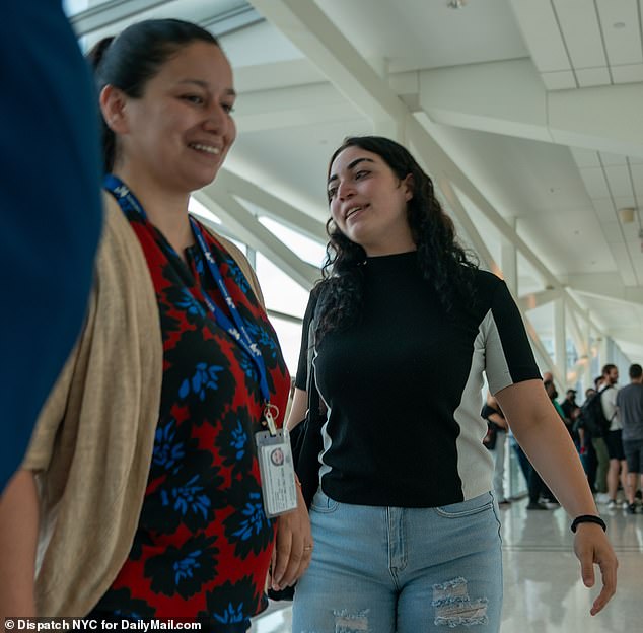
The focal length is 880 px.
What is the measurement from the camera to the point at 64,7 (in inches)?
18.0

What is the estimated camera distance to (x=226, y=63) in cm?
144

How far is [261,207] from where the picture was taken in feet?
39.8

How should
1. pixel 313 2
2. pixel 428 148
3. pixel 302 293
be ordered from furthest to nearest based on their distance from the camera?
pixel 302 293
pixel 428 148
pixel 313 2

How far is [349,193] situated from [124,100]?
110 centimetres

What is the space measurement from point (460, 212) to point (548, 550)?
233 inches

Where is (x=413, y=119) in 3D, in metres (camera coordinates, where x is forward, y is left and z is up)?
(10.47, -1.09, 2.35)

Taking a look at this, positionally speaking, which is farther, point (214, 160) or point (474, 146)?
point (474, 146)

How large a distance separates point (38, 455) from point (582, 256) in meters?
21.9

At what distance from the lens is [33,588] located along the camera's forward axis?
1021 mm

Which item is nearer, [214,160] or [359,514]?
[214,160]

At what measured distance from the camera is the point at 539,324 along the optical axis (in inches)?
1374

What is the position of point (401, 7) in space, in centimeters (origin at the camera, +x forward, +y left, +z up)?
(835, -76, 293)

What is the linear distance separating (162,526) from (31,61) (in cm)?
85

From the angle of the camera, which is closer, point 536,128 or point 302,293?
point 536,128

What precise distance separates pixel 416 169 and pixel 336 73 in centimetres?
595

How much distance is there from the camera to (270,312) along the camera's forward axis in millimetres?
14656

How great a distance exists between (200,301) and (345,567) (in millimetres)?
995

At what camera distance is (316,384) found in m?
2.26

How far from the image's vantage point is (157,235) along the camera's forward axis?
4.37 feet

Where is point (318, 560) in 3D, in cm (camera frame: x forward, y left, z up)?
(210, 1, -58)

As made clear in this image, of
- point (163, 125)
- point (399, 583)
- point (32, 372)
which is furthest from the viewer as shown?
point (399, 583)

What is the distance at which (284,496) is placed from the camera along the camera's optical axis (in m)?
1.39
